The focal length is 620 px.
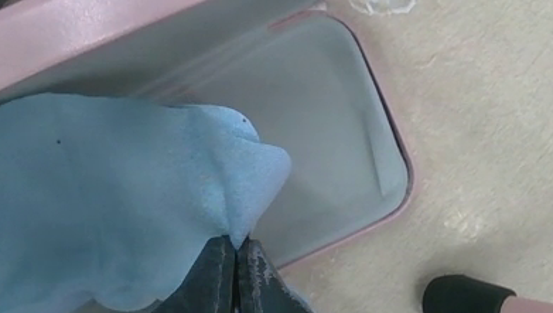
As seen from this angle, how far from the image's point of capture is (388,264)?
0.208m

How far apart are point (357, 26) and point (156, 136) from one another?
8.6 cm

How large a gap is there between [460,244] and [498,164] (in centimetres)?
2.9

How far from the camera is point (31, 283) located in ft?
0.555

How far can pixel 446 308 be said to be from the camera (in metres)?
0.194

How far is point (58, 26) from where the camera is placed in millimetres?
112

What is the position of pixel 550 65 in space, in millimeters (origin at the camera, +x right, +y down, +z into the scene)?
(89, -29, 205)

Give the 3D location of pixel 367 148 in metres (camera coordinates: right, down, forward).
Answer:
(0.029, -0.003, 0.199)

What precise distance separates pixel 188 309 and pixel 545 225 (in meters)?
0.155

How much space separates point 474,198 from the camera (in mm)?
208

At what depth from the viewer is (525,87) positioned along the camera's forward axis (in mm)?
205

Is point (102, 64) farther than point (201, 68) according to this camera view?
No

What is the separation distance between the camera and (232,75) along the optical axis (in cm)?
19.6

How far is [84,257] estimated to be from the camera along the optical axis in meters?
0.168

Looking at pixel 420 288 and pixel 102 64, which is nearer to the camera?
pixel 102 64

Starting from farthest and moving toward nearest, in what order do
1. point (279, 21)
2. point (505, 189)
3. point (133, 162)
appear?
point (505, 189) > point (279, 21) > point (133, 162)

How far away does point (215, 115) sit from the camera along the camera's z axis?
134mm

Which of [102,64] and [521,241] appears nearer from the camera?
[102,64]

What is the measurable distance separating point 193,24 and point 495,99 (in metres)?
0.117

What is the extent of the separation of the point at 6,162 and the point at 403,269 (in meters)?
0.130

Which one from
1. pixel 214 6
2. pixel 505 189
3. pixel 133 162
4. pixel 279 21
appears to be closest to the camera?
pixel 214 6

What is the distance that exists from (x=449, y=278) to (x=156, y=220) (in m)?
0.101

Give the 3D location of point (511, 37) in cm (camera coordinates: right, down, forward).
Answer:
(7.5, -3.8, 20.3)
